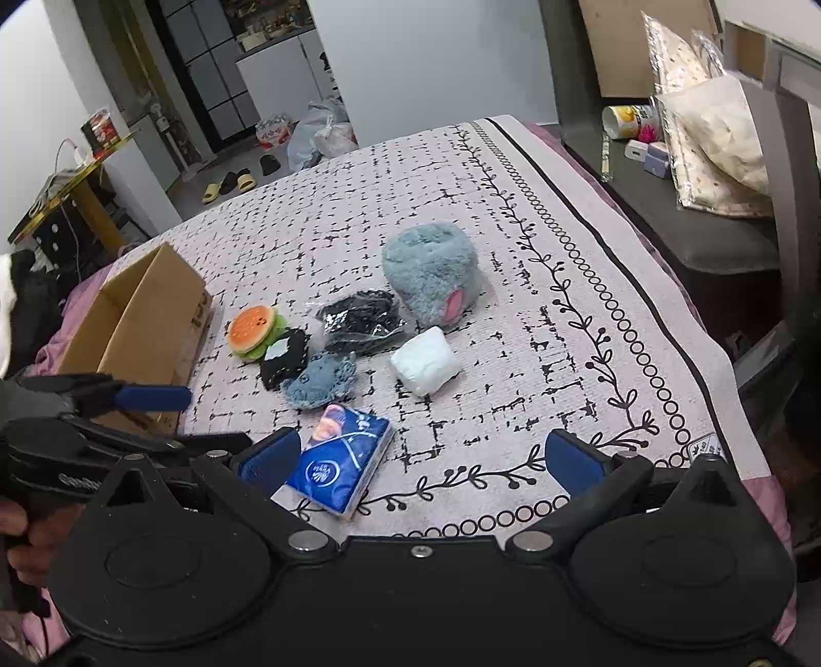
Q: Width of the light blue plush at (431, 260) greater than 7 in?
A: no
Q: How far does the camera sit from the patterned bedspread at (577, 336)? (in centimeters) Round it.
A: 27
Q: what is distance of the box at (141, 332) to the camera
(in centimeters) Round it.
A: 27
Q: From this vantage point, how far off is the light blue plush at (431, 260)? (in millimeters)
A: 280
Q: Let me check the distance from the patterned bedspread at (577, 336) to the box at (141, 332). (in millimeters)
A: 361
